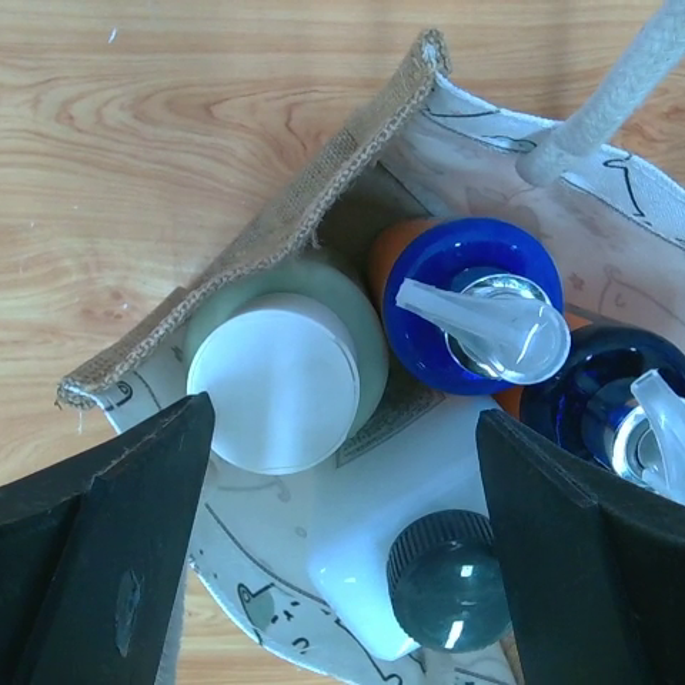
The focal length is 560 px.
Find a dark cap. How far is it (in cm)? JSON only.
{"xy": [448, 578], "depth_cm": 13.5}
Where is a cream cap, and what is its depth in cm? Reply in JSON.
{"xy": [273, 381], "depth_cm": 14.9}
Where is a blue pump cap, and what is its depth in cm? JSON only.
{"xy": [480, 307], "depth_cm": 13.5}
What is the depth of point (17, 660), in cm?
6.9
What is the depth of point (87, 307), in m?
0.30
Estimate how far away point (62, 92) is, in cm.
27.8
